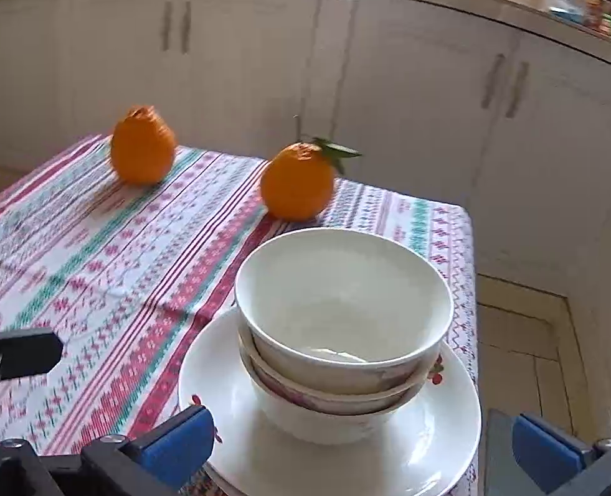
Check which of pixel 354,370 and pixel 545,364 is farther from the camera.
pixel 545,364
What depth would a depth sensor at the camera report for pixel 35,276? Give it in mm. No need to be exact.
383 millimetres
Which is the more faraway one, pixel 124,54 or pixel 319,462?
pixel 124,54
